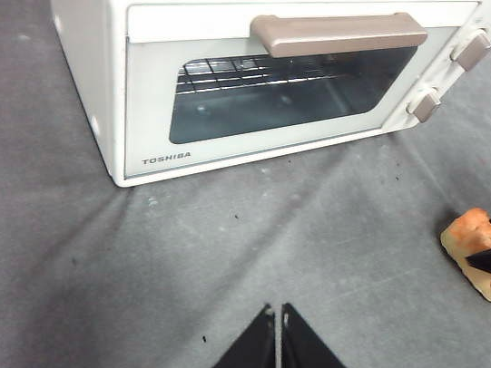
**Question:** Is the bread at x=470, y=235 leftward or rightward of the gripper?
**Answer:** Pretty sure it's right.

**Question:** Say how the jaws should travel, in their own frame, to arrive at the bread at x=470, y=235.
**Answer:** Shift 7.8 inches right, 3.8 inches down and 11.1 inches forward.

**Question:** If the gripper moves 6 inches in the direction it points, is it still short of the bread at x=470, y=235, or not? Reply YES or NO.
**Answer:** YES

